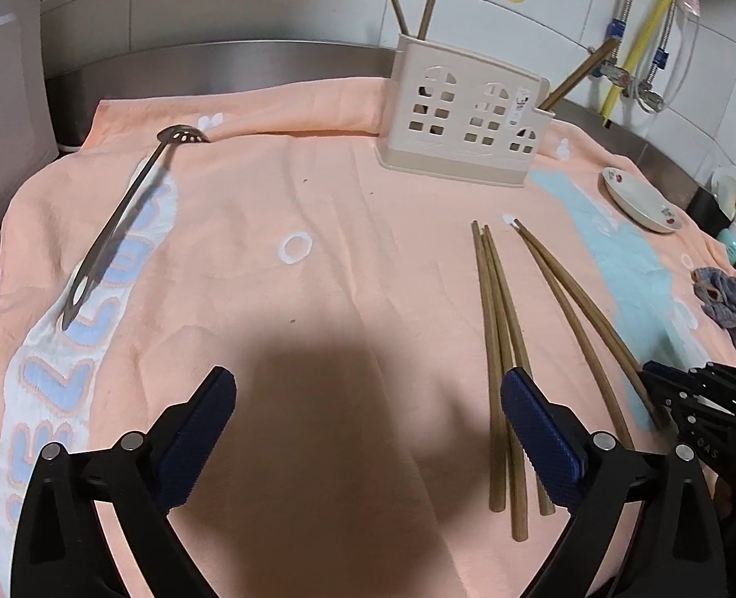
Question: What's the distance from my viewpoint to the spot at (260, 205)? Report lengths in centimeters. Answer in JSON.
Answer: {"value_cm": 25.0}

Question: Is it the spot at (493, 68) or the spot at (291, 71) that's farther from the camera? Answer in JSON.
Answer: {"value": "spot at (291, 71)"}

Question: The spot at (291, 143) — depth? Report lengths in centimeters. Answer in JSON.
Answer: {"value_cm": 32.9}

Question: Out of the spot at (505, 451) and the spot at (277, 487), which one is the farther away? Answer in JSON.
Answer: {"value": "spot at (505, 451)"}

